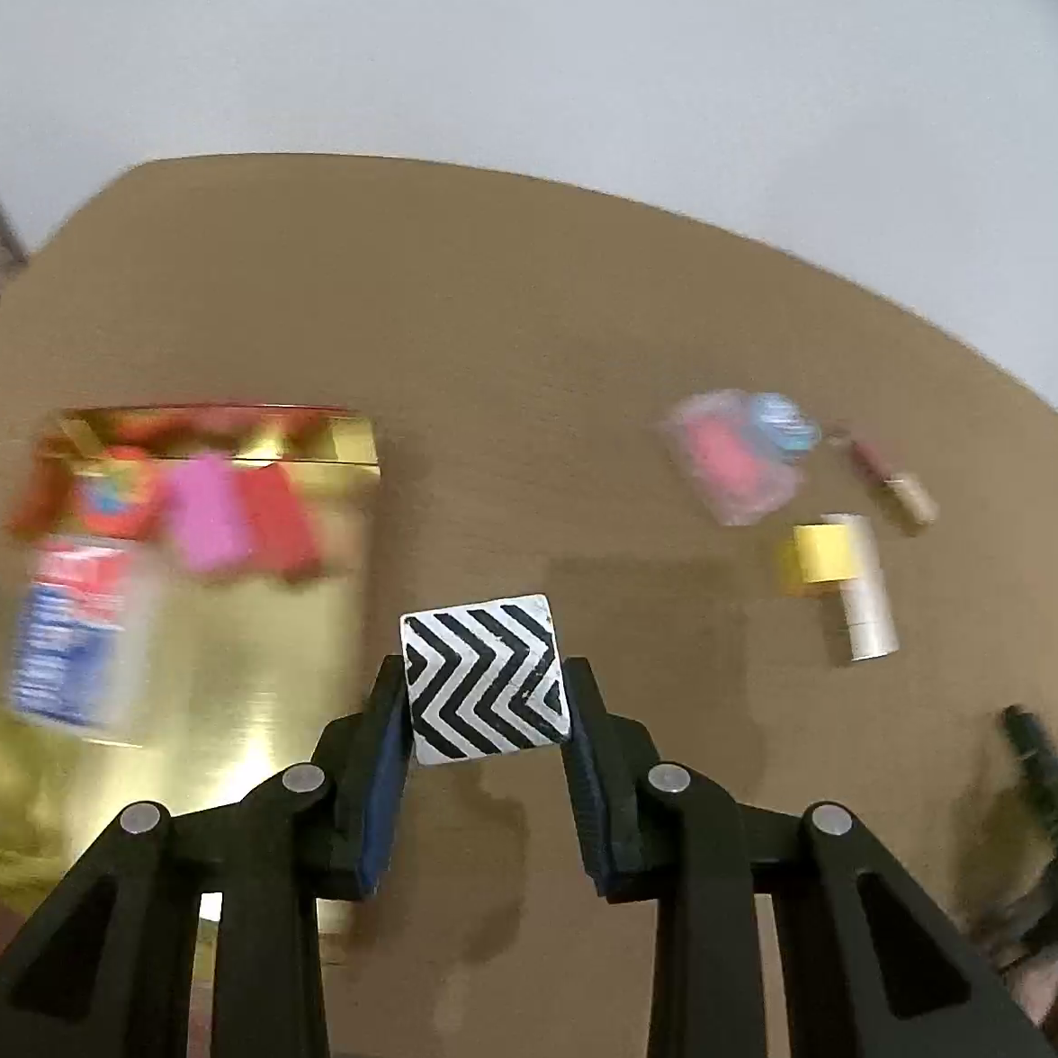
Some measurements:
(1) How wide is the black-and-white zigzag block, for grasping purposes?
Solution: 3.0 cm.
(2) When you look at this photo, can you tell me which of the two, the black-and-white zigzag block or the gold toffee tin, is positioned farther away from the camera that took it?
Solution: The gold toffee tin.
